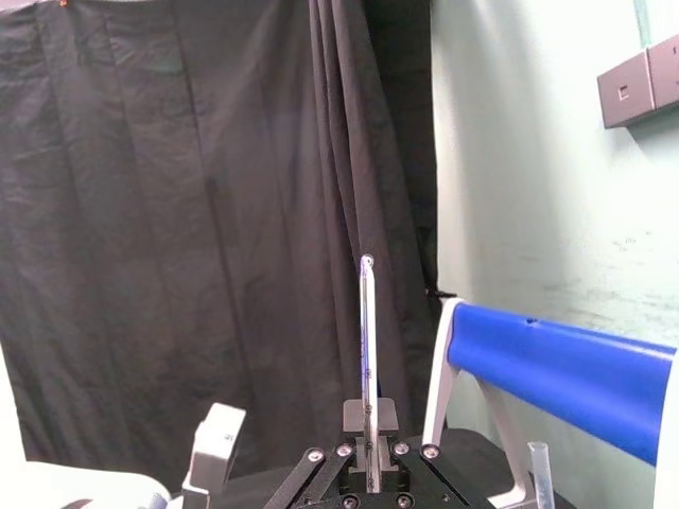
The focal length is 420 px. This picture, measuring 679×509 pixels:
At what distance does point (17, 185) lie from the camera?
1169mm

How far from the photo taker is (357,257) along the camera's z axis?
97.5cm

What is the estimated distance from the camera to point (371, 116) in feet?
2.971

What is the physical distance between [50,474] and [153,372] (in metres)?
0.824

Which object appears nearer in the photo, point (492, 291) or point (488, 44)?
point (488, 44)

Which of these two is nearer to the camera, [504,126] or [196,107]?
[504,126]

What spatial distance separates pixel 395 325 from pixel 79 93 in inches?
42.56

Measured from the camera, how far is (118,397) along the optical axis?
1164 millimetres

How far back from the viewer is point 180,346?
116.2 cm

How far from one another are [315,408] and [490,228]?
661mm

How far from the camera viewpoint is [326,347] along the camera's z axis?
109.1 centimetres

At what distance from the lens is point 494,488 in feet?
1.851

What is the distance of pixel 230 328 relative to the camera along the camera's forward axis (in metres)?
1.159

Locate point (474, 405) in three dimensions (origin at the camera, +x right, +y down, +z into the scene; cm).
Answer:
(38.0, 41.9, 120.6)

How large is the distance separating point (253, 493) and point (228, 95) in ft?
3.224

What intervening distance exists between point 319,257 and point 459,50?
0.659 m

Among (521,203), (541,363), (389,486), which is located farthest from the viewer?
(521,203)

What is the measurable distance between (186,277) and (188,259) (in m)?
0.051

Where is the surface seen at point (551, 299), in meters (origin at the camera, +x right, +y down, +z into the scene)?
(0.449, 0.083, 0.899)

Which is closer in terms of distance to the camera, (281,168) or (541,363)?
(541,363)

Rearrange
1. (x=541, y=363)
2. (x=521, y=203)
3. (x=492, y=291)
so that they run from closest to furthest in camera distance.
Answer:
(x=541, y=363)
(x=521, y=203)
(x=492, y=291)

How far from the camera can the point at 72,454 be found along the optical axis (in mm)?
1166

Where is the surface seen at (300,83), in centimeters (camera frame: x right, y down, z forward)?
(-11.8, -49.2, 114.9)
